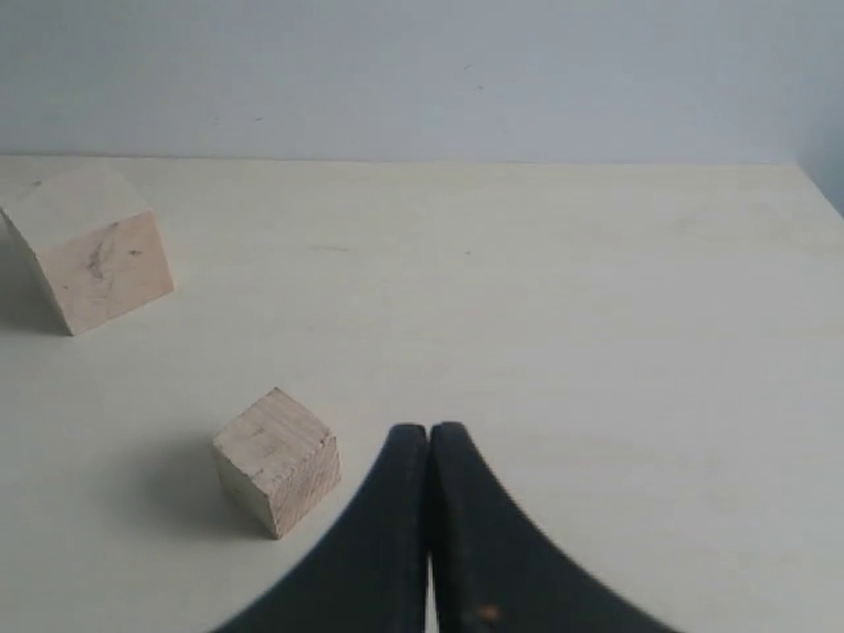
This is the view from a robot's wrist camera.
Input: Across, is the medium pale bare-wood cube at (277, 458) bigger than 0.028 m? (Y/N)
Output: Y.
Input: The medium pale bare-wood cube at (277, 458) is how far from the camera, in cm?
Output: 34.8
